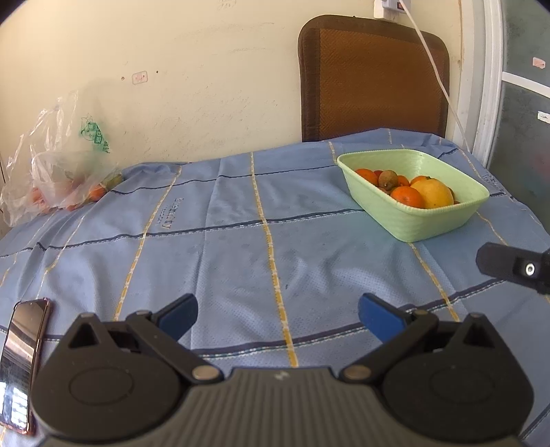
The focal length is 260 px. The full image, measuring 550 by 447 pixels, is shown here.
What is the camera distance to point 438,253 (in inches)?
9.53

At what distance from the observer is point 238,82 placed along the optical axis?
426 millimetres

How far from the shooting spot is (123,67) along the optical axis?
13.87 inches

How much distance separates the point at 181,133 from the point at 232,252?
0.34m

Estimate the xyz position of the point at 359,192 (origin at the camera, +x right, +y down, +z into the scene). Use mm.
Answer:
(96, -55, 305)

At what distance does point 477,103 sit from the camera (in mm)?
436

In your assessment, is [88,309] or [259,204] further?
[259,204]

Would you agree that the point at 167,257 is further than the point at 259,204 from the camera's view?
No

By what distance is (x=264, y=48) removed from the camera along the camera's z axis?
388mm

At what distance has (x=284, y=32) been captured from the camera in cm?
37.1

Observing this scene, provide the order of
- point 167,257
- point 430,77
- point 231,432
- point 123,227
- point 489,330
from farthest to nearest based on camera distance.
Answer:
point 430,77, point 123,227, point 167,257, point 489,330, point 231,432

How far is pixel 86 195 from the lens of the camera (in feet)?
1.24

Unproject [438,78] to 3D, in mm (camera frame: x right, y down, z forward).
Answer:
(302, -305, 353)

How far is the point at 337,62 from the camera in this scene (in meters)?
0.40

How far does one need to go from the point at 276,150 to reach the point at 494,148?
52.7 centimetres

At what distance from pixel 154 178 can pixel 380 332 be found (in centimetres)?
49.1

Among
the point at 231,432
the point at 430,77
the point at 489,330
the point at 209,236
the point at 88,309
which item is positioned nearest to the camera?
the point at 231,432

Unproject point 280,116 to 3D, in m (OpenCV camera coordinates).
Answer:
(-0.003, -0.245, 0.480)

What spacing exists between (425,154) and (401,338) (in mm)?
381

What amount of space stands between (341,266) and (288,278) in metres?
0.05

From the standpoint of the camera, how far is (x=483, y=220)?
285mm

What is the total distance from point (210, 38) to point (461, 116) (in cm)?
61.9

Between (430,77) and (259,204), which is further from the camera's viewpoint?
(430,77)
